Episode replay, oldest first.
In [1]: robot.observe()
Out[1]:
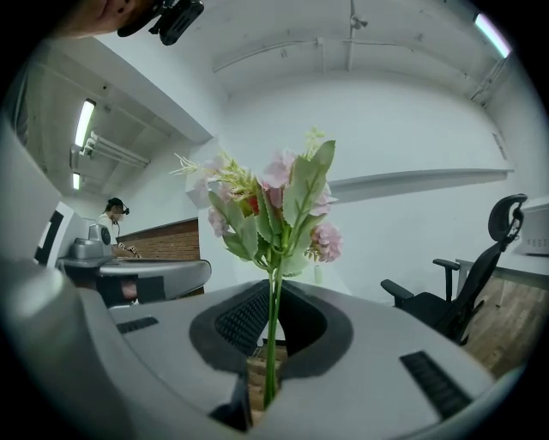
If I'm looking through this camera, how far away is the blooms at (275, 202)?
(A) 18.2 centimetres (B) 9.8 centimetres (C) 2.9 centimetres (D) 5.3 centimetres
(B) 9.8 centimetres

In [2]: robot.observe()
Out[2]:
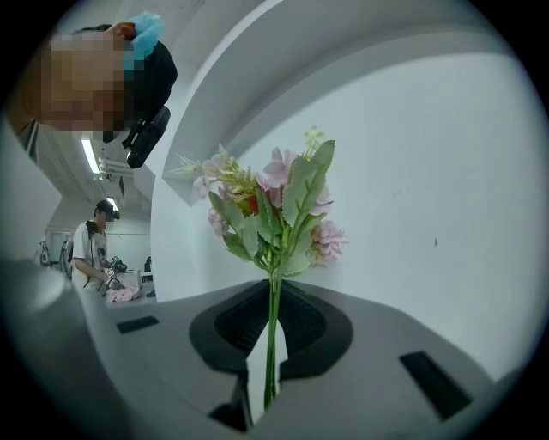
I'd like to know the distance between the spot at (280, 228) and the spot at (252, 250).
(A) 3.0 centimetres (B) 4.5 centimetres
(A) 3.0 centimetres

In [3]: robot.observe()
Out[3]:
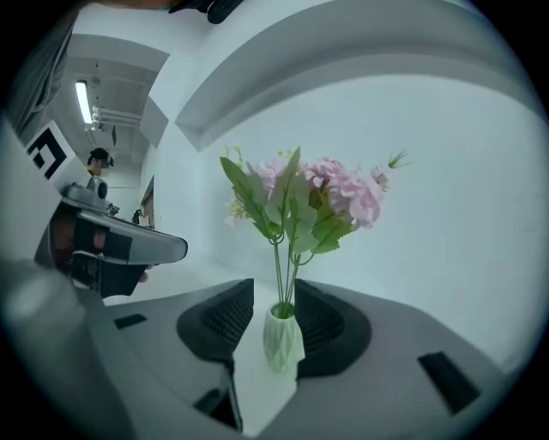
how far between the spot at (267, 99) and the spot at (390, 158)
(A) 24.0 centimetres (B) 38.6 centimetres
(B) 38.6 centimetres

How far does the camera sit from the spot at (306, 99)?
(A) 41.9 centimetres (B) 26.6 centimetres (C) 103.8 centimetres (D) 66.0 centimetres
(B) 26.6 centimetres

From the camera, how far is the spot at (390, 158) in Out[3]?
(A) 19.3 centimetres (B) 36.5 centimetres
(A) 19.3 centimetres

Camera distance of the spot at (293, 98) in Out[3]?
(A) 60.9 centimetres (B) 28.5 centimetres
(B) 28.5 centimetres

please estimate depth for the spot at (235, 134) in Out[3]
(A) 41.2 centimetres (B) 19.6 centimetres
(A) 41.2 centimetres

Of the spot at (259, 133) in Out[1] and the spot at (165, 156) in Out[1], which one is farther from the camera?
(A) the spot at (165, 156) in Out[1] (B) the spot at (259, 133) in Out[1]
(A) the spot at (165, 156) in Out[1]

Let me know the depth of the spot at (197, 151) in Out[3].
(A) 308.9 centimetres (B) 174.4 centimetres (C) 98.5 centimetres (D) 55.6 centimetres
(D) 55.6 centimetres

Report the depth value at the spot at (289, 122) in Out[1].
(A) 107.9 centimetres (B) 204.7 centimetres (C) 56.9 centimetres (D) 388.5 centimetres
(A) 107.9 centimetres

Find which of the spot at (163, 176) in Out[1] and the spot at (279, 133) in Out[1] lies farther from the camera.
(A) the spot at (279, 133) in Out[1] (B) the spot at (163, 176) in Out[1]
(B) the spot at (163, 176) in Out[1]

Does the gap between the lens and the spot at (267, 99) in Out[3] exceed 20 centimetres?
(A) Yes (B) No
(A) Yes

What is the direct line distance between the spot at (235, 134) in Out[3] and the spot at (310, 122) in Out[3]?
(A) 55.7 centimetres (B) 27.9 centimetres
(B) 27.9 centimetres

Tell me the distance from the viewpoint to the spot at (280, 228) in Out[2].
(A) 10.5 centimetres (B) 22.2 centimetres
(A) 10.5 centimetres

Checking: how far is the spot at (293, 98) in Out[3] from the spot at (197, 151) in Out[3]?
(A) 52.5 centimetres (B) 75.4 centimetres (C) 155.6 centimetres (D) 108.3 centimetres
(A) 52.5 centimetres

